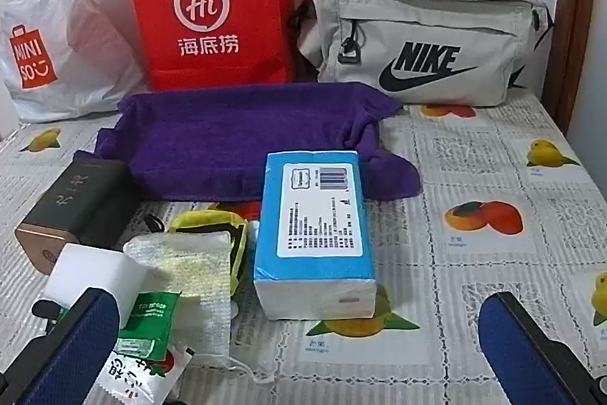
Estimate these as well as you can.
Prompt: I'm curious how wide the blue tissue pack is.
Response: I'd estimate 8.6 centimetres.

Prompt: How much is the distance from the blue tissue pack located at x=315, y=263 to the purple towel located at x=188, y=145?
Response: About 30.2 centimetres apart.

